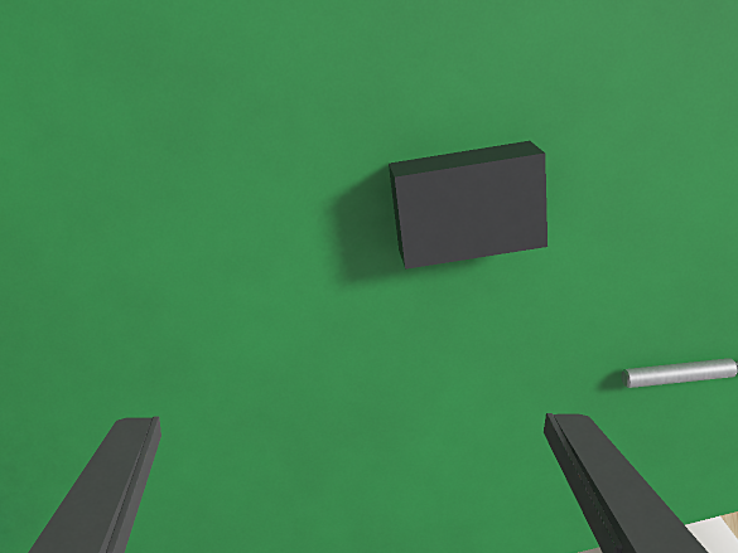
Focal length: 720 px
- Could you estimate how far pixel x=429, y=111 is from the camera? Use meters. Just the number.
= 0.216
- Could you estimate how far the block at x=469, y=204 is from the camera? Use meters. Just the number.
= 0.213
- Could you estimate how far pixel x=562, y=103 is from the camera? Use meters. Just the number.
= 0.219
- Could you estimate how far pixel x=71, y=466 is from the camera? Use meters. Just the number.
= 0.257
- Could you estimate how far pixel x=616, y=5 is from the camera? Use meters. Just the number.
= 0.209
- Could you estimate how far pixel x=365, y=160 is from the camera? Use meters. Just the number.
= 0.220
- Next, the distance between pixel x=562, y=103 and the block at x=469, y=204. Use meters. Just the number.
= 0.042
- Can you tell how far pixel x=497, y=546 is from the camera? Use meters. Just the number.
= 0.291
